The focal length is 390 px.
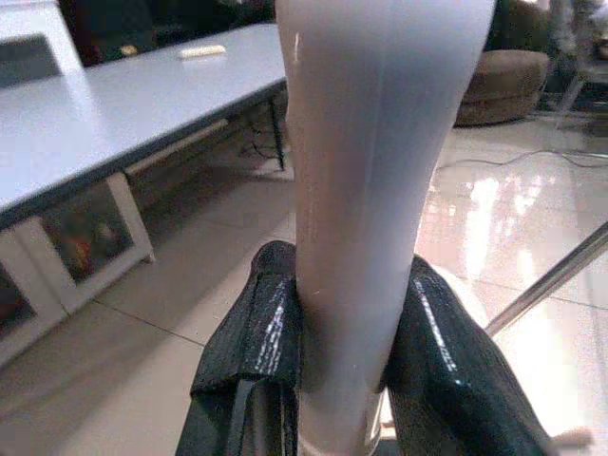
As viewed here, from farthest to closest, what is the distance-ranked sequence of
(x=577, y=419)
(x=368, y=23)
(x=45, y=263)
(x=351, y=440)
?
(x=45, y=263) → (x=577, y=419) → (x=351, y=440) → (x=368, y=23)

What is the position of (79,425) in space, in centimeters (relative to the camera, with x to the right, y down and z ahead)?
(-50.9, 43.8, 87.4)

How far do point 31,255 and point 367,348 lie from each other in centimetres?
118.6

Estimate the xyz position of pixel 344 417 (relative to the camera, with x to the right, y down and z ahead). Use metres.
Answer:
(0.008, 0.040, 0.084)

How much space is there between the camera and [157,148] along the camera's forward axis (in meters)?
0.507

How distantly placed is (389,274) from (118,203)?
1.301m

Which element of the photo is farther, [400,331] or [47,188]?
[47,188]

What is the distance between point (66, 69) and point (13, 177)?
2.477 ft

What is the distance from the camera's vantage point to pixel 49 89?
2.701 feet

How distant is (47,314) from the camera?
107.1 cm

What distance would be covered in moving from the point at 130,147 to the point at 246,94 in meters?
0.238

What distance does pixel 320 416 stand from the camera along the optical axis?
8.4 cm

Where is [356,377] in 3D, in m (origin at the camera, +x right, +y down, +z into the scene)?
(0.010, 0.029, 0.076)

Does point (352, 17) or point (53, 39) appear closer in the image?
point (352, 17)

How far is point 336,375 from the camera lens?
0.246 feet

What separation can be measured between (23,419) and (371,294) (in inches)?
45.11

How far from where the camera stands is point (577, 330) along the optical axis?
95.7 centimetres

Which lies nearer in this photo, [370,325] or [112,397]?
[370,325]

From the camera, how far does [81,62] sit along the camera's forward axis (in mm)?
1080

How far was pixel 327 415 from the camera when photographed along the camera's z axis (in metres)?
0.083

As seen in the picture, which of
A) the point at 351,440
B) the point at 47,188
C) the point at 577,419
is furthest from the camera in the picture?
the point at 577,419

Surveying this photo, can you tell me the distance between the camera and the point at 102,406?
35.42 inches
